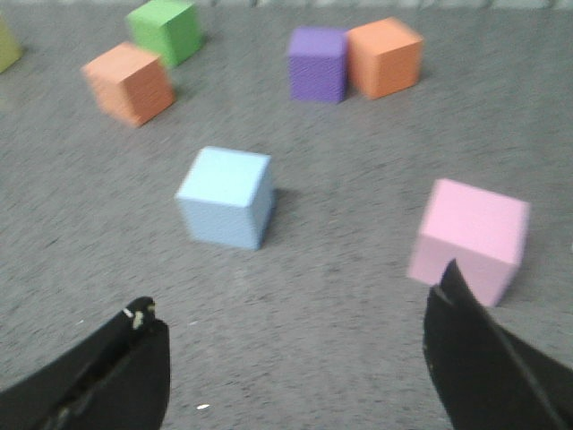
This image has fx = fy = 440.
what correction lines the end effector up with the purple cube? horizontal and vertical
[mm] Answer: Right by 31 mm and up by 61 mm.
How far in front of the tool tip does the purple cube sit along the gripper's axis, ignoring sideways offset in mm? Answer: ~415 mm.
